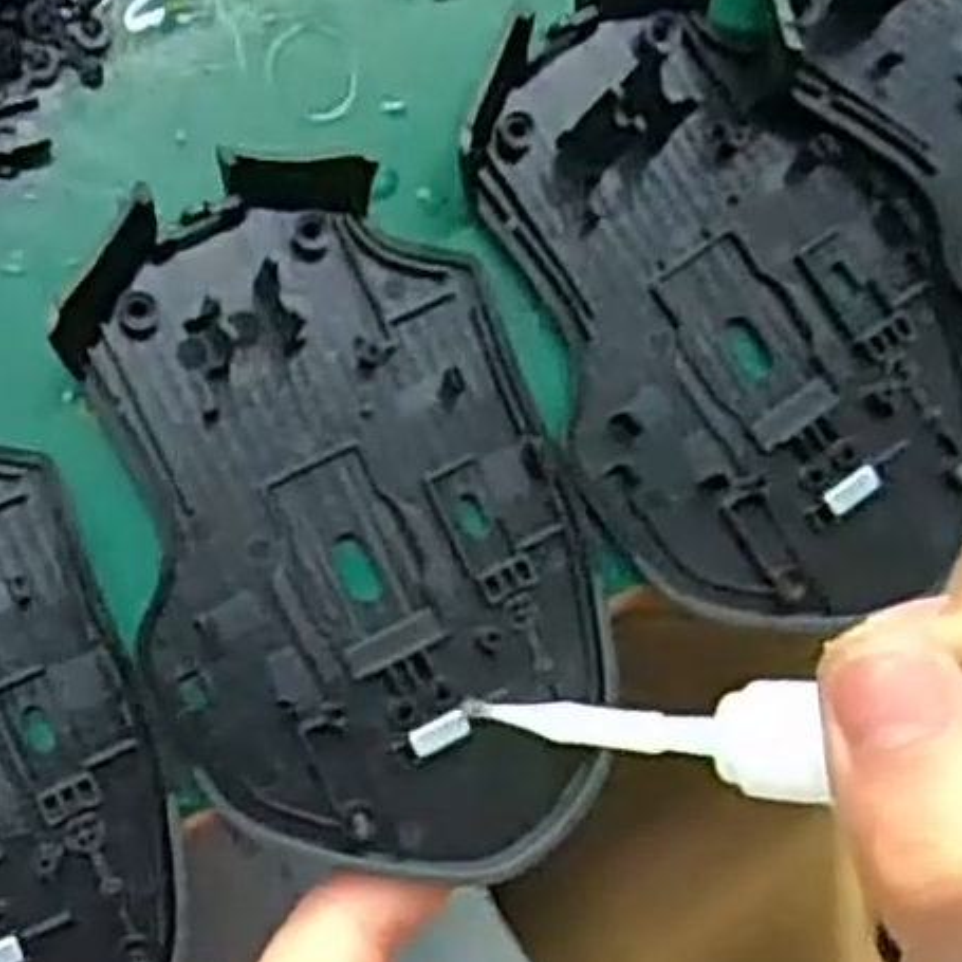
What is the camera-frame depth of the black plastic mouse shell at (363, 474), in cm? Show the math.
Edge pixels: (243, 156), (437, 879)
Physical size across the line of sight ≈ 11.8 cm
Size in pixels = √((437 − 243)² + (879 − 156)²) = 749 px
Focal length ≈ 1420 px
Depth = focal length × physical size / size in pixels = 1420 × 11.8 / 749 = 22.4 cm
